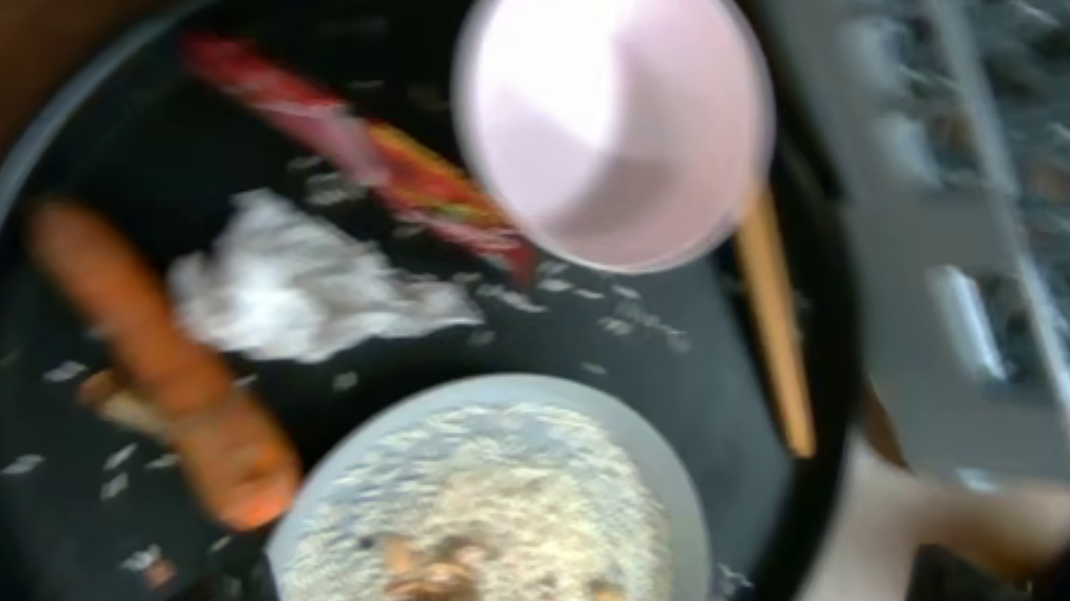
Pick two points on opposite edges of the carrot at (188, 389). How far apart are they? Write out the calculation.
Actual size: about 12.2 cm
Edges: (62, 201), (275, 517)
Size in pixels = sqrt((275 - 62)^2 + (517 - 201)^2) = 381 px
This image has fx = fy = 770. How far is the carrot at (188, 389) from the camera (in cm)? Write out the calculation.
Depth = focal length * actual size / size in pixels = 770 * 12.2 / 381 = 24.7 cm
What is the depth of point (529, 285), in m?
0.32
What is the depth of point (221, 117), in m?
0.27
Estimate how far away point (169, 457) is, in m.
0.27
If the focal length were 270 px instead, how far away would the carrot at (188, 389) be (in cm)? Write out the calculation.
Depth = focal length * actual size / size in pixels = 270 * 12.2 / 381 = 8.6 cm
